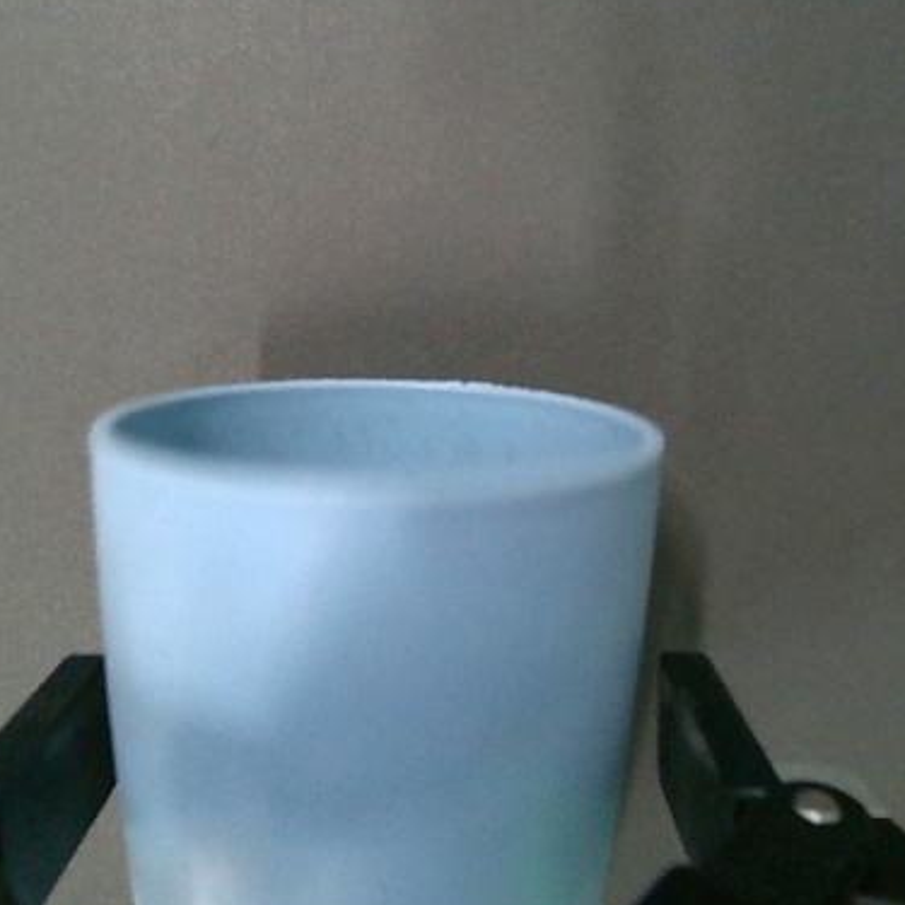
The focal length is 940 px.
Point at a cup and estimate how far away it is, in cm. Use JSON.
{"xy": [372, 585], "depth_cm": 10.6}
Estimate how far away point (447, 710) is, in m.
0.111
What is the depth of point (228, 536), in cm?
10.7
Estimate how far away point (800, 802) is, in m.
0.105
